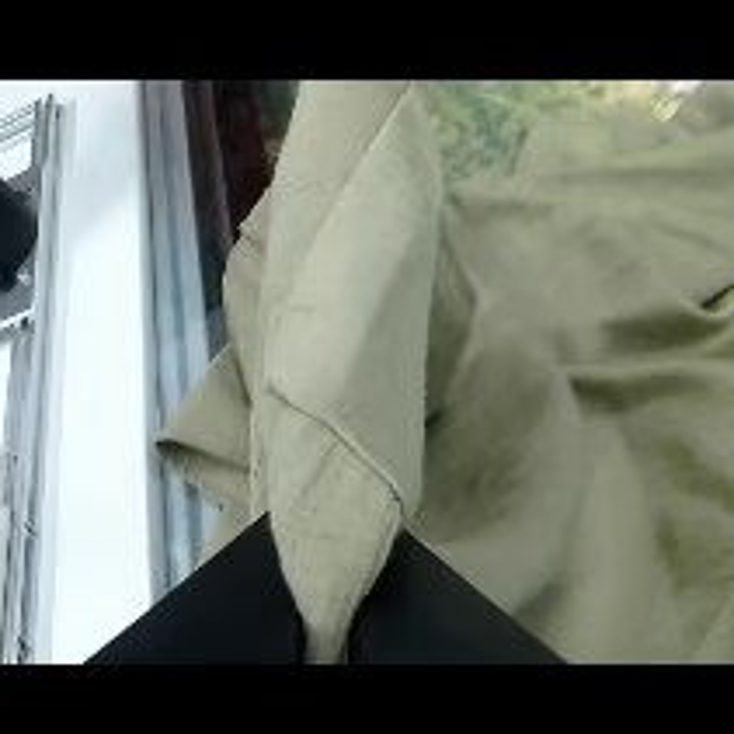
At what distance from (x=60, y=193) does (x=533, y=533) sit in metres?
0.55

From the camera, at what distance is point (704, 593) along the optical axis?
1.099 ft

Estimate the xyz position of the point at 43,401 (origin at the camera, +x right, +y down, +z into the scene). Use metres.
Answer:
(-0.228, 0.024, 0.550)

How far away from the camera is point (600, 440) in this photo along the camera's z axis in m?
0.38

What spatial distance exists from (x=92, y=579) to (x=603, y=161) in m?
0.38

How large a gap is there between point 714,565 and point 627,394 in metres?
0.09

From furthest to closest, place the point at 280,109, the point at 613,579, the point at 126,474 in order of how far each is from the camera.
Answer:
1. the point at 280,109
2. the point at 126,474
3. the point at 613,579

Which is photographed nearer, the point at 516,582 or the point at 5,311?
the point at 516,582

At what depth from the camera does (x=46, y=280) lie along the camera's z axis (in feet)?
2.04

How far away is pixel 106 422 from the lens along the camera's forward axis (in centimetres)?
51.6

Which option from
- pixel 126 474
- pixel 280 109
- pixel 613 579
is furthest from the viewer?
pixel 280 109

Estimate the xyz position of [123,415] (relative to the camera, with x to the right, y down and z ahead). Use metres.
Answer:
(-0.159, 0.032, 0.513)

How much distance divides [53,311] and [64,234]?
94mm

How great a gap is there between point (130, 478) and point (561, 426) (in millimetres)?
258

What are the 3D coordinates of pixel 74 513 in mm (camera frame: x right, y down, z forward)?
(-180, 90, 478)

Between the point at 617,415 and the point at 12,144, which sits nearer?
the point at 617,415

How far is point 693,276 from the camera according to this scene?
0.41m

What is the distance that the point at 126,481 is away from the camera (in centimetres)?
47.8

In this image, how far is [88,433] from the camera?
515 mm

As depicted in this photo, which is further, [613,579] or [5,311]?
[5,311]

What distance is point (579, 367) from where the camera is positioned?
1.320 feet

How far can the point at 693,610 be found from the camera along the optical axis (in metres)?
0.33
